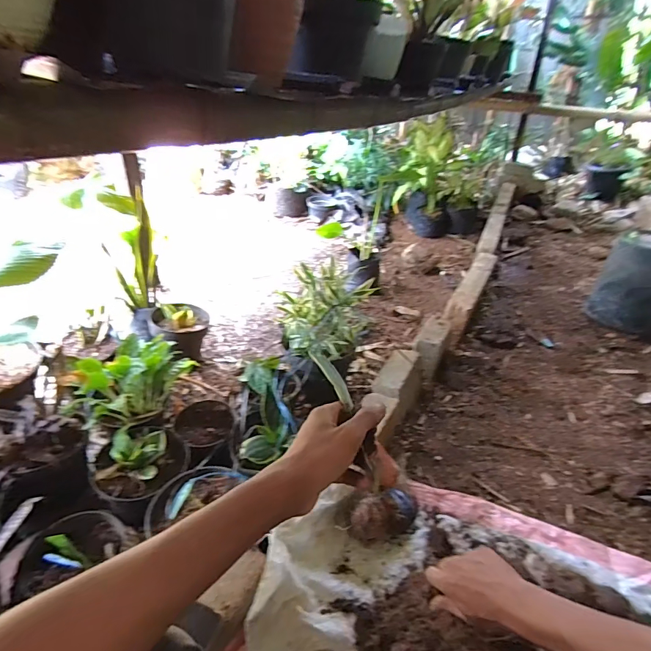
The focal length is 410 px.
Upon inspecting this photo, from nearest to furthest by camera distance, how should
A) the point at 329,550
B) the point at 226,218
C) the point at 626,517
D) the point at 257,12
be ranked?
1. the point at 257,12
2. the point at 329,550
3. the point at 626,517
4. the point at 226,218

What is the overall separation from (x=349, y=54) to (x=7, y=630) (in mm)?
958

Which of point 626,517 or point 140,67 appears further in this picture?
point 626,517

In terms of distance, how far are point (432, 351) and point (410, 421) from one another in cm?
24.1

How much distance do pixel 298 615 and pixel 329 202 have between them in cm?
222.8

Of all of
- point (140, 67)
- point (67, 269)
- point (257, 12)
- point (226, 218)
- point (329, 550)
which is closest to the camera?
point (140, 67)

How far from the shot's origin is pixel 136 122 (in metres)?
0.54

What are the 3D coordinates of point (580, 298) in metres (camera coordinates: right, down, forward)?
(1.134, -0.119, 1.837)

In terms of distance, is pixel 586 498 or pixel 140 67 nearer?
pixel 140 67

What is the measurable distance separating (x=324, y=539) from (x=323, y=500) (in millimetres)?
73

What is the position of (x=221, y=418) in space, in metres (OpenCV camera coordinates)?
(-0.255, 0.228, 1.012)

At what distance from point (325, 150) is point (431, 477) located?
2.33 metres

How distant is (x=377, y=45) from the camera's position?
38.71 inches

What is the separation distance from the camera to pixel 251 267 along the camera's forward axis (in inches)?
90.06

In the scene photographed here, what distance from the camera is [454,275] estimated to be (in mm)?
2051

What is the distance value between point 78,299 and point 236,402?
1.702 feet

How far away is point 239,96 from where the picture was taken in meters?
0.66

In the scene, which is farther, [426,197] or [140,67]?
[426,197]

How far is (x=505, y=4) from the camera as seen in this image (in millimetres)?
2066

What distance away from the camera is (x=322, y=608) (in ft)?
2.27

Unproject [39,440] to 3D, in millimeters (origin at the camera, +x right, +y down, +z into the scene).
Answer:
(-569, 229, 823)

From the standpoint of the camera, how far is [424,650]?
0.62 metres

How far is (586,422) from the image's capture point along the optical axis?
1.20 meters
